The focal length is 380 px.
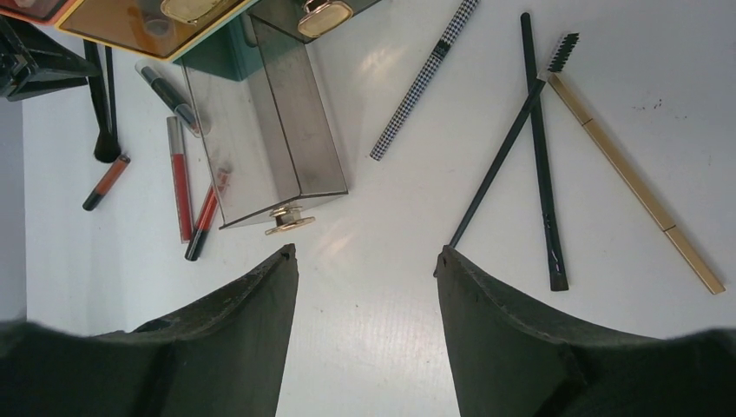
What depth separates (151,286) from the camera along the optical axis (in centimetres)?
43.7

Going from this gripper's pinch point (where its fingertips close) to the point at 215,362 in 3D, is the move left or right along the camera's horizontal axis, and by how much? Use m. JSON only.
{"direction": "left", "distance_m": 0.028}

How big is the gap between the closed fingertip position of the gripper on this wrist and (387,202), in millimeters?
141

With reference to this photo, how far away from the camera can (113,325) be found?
481 millimetres

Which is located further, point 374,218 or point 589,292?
point 374,218

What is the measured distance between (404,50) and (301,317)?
0.238m

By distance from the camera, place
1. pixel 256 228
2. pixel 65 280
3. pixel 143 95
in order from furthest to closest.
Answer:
pixel 65 280
pixel 143 95
pixel 256 228

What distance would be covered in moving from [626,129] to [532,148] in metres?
0.051

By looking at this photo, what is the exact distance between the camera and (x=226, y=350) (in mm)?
75

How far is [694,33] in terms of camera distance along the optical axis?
198 mm

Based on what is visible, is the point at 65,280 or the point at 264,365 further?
the point at 65,280

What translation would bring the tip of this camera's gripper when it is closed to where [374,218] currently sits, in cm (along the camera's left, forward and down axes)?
(-0.4, 14.5, -0.9)

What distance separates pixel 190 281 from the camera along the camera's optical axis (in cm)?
40.3

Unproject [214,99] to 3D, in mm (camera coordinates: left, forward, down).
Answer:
(155, 368, -108)

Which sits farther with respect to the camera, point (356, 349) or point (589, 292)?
point (356, 349)

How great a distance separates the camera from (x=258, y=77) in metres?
0.338

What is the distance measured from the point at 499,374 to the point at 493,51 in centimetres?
22.3

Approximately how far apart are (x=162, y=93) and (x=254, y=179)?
14.3 centimetres

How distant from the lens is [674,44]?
0.662ft

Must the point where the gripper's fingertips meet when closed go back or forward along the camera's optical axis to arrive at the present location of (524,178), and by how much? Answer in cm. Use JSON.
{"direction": "forward", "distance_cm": 9.2}

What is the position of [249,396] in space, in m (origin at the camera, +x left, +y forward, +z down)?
(0.029, 0.090, 0.045)

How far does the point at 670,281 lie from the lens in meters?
0.209

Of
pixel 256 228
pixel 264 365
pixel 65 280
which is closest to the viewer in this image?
pixel 264 365

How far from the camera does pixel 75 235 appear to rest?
0.513 meters

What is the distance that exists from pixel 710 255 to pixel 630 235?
0.121 feet

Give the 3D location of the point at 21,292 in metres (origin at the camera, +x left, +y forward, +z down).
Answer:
(0.598, 0.633, 0.143)
